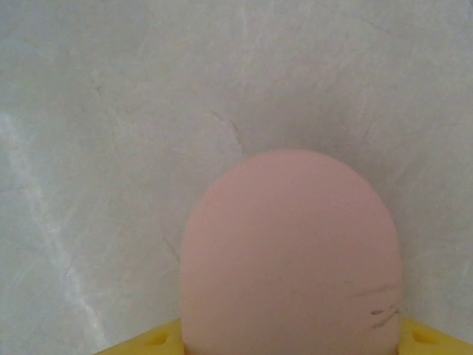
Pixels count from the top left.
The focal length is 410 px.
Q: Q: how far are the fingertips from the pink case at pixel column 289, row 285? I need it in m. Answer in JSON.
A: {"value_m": 0.027}
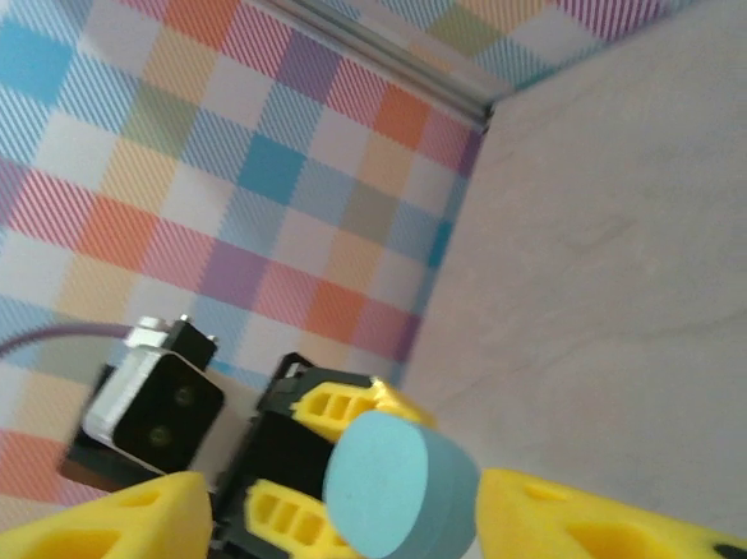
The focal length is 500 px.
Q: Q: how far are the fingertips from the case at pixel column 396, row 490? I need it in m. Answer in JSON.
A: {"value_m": 0.049}
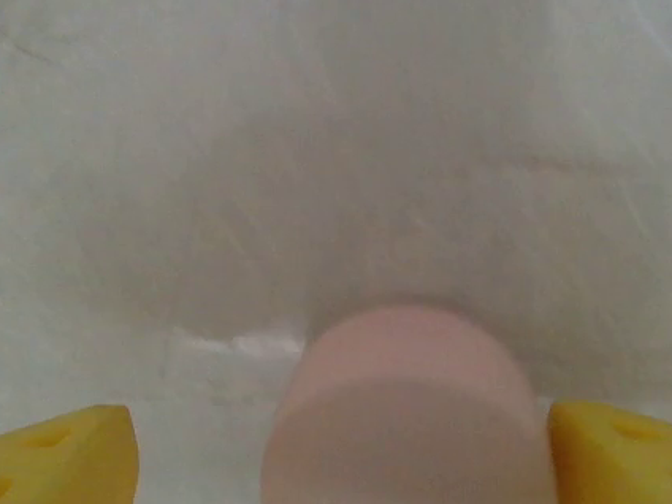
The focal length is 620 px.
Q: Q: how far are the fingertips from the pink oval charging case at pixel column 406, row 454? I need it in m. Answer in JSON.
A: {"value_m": 0.014}
